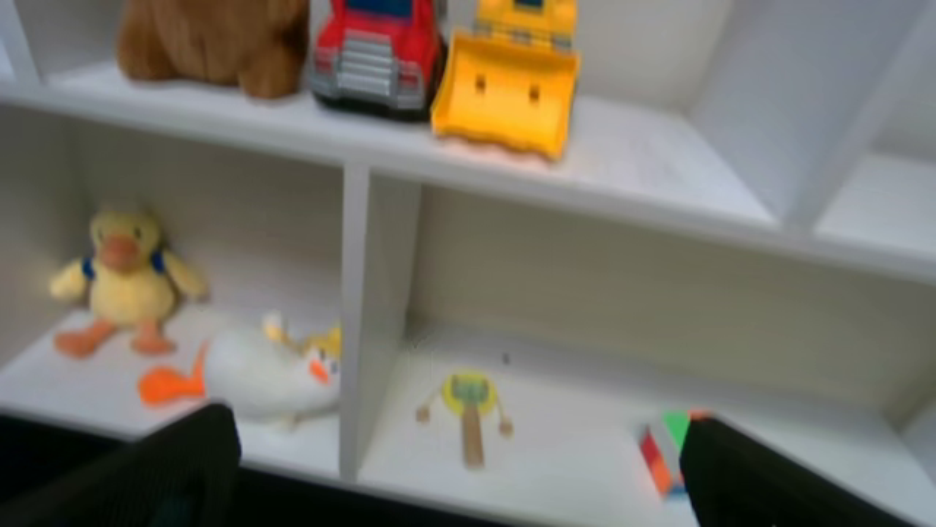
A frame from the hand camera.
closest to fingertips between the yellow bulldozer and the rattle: the yellow bulldozer
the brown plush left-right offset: left 0.143 m
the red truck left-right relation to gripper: left
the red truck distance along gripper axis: 0.219 m
